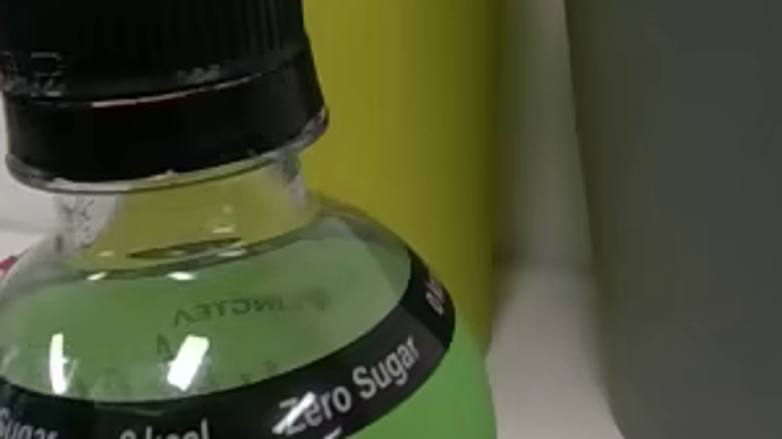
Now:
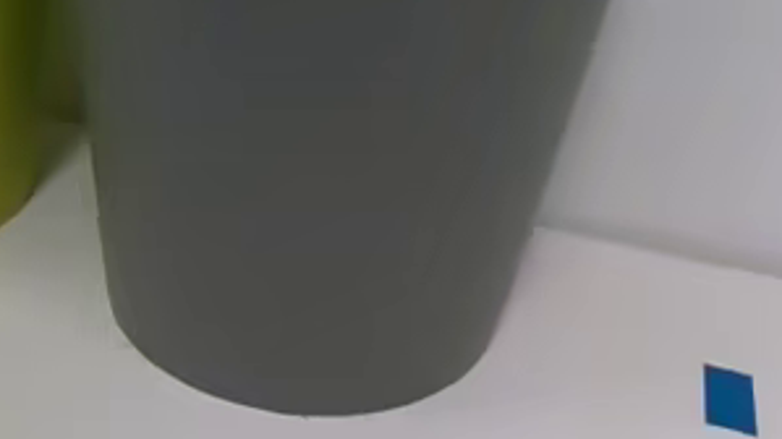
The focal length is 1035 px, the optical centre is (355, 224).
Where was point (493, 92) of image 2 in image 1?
out of view
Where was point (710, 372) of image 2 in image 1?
out of view
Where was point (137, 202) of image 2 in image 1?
[698, 324]
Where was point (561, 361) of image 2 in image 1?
out of view
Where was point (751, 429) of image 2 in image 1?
out of view
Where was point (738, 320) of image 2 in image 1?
out of view
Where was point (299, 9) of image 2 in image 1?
out of view
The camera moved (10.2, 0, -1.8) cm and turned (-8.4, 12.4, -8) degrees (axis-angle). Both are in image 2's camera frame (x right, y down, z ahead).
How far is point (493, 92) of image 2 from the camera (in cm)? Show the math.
Same point in image 1: out of view, so can't triangulate
Depth ≈ 29.6 cm
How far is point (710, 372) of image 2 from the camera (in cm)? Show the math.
Same point in image 1: out of view, so can't triangulate
Depth ≈ 40.4 cm
